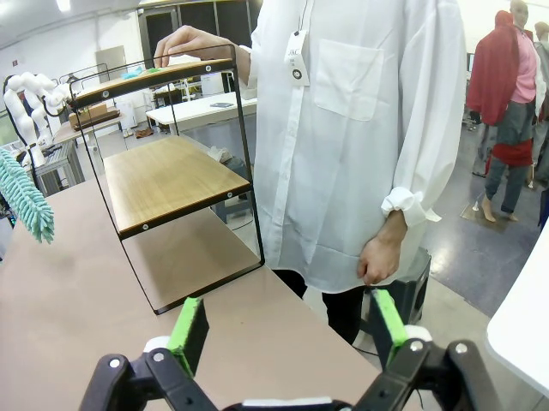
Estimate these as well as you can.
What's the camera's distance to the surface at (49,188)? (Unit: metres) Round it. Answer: 2.33m.
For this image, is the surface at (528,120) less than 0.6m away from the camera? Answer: No.
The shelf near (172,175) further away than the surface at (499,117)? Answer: No.
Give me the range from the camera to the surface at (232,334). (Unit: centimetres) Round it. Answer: 42cm.
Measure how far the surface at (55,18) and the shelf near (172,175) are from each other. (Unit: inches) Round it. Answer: 246in.
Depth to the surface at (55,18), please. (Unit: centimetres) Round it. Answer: 381cm.
